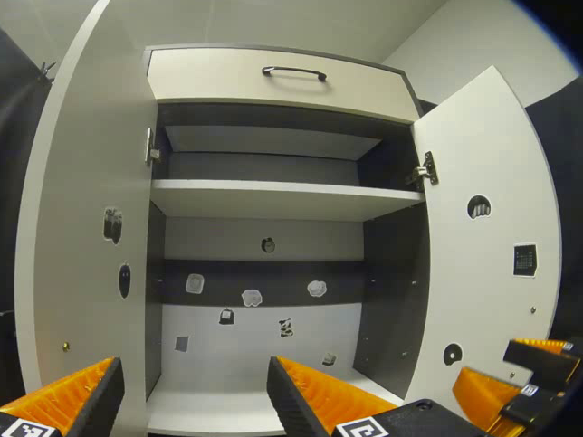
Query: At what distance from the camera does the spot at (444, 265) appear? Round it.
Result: 17 inches
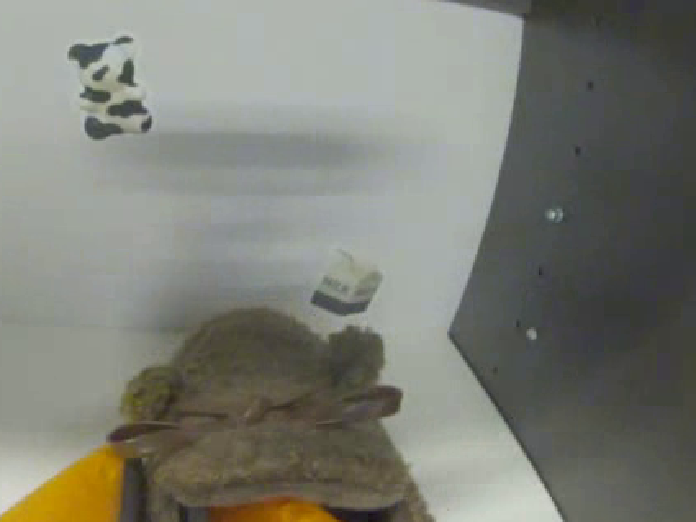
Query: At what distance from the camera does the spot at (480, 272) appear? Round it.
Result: 11 inches
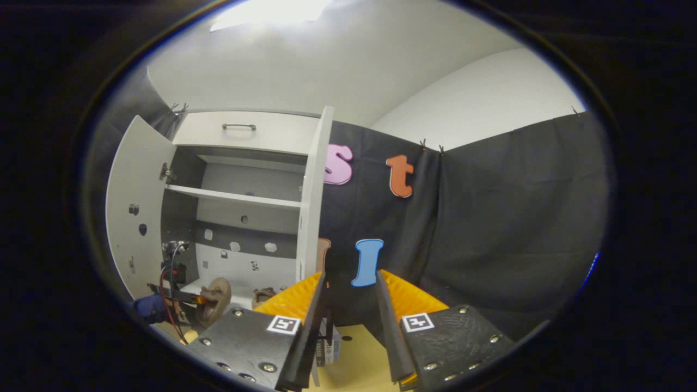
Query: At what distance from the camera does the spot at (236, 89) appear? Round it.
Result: 53 inches
